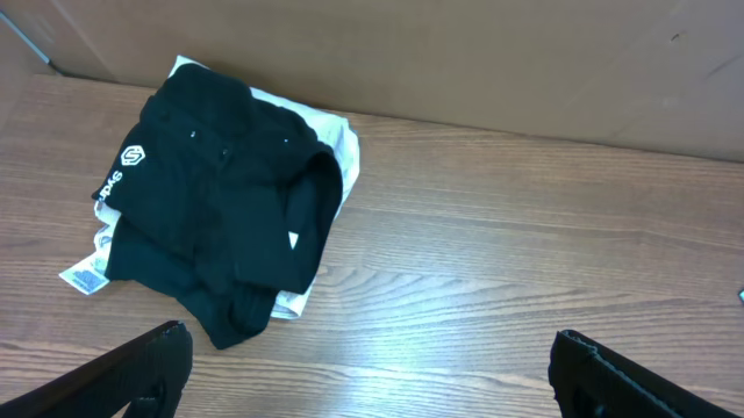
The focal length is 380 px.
<question>How far are you from the cloth at (223,179)? Measure from the fingertips. Round it.</question>
<answer>33cm</answer>
